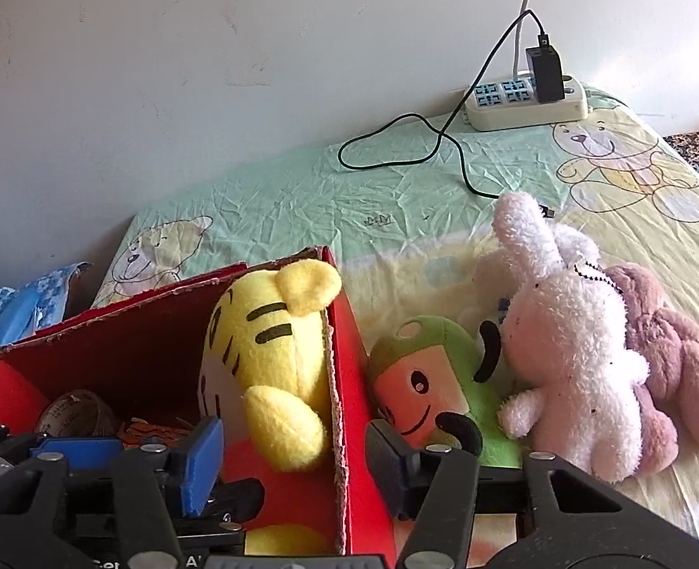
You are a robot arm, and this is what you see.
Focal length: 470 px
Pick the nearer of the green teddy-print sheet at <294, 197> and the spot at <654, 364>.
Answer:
The spot at <654, 364> is nearer.
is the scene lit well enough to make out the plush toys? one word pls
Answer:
Yes
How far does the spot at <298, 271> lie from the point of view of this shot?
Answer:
I'd estimate 9.2 inches.
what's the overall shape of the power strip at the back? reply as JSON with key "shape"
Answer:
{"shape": "rectangular"}
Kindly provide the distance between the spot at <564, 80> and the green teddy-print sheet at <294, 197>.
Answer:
I get 16.2 inches.
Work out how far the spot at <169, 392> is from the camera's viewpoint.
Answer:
The spot at <169, 392> sits about 13.5 inches away.
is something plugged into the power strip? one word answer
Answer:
Yes
